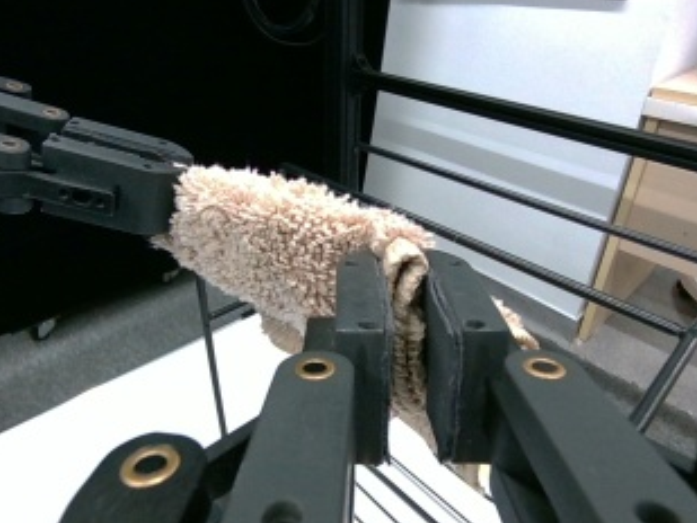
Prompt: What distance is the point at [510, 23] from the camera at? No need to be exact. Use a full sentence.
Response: The point at [510, 23] sits 124 cm from the camera.

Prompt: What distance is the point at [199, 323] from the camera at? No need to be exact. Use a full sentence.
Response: The point at [199, 323] sits 158 cm from the camera.

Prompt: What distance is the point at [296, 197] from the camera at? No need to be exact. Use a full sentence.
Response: The point at [296, 197] sits 14 cm from the camera.

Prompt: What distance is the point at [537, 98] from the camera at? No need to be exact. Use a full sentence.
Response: The point at [537, 98] sits 126 cm from the camera.

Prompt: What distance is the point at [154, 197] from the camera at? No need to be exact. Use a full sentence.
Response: The point at [154, 197] sits 15 cm from the camera.

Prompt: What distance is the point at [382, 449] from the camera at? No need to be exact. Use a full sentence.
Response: The point at [382, 449] sits 8 cm from the camera.

